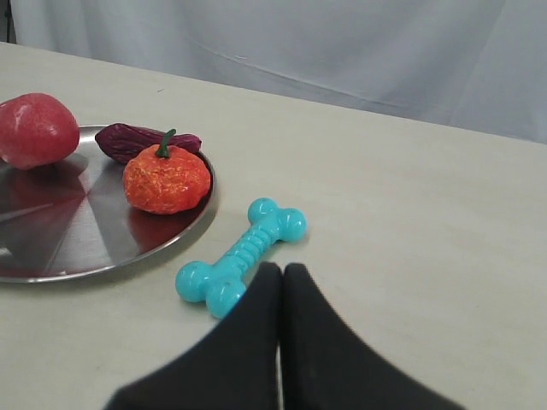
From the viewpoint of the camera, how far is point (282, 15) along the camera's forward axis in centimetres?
102.6

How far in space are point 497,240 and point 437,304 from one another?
124mm

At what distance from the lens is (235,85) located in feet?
3.828

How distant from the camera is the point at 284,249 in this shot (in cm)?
39.0

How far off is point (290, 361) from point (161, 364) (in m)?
0.231

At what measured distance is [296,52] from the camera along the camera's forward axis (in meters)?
1.066

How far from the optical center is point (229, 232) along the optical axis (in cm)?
40.6

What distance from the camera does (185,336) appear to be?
12.10 inches

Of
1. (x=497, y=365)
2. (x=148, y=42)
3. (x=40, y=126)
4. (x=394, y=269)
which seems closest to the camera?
(x=497, y=365)

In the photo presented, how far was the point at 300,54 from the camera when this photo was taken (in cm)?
106.6

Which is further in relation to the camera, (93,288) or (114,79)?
(114,79)

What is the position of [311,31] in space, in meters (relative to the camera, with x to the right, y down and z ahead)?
(0.094, -0.380, 1.027)

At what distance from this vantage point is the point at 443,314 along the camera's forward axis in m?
0.341

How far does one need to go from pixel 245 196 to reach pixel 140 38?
85.9 centimetres

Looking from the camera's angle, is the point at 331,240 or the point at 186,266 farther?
the point at 331,240

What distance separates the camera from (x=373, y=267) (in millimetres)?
380

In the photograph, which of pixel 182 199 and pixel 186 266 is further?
pixel 182 199

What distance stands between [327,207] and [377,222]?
5.3 centimetres

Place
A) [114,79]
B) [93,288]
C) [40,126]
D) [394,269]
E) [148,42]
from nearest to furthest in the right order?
[93,288]
[394,269]
[40,126]
[114,79]
[148,42]

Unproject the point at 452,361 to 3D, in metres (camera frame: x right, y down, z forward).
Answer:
(0.130, 0.126, 0.307)

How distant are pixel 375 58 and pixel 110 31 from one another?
66.7 centimetres

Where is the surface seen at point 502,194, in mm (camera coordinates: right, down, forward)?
(269, 8, 497)

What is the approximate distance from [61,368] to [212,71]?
97.7 centimetres
